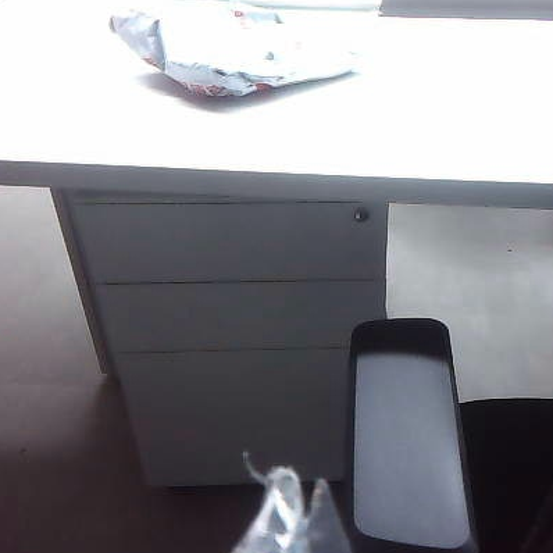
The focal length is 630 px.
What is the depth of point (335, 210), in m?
0.784
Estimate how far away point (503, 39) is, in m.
0.886
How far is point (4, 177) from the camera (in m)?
0.536
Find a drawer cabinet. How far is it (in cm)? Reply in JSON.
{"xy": [234, 321], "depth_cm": 87.6}
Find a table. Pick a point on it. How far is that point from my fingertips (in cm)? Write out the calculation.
Where the fingertips would meet: pixel (301, 505), depth ≈ 9.5 cm
Table: pixel (491, 100), depth ≈ 66.8 cm
Ahead = object depth − fingertip depth = 66.8 − 9.5 = 57.3 cm
Right of the fingertips ≈ 14.4 cm
Down from the fingertips ≈ -19.9 cm
Straight-line distance = √(ahead² + right² + down²) = √(57.3² + 14.4² + (-19.9)²) = 62.3 cm
